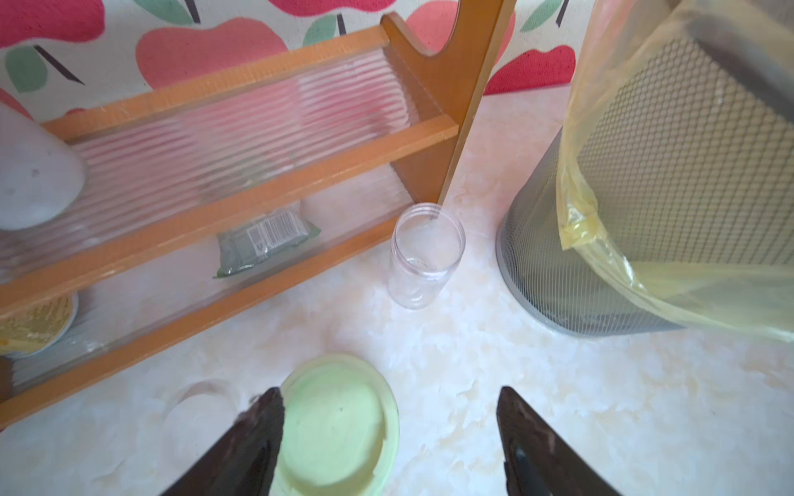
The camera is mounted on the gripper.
the depth move for the green packet to reach the pale green lid, relative to the camera, is closer
best vertical move in the frame to get closer to the pale green lid: down
Decreasing the gripper's distance from the pale green lid requires a lateral move to the left.
With the green packet as reference, camera depth of the wooden rack at (139, 245): closer.
Horizontal side of the green packet where the fingertips appear: right
The side of the image the pale green lid must move toward to reach the wooden rack at (139, 245) is the left.
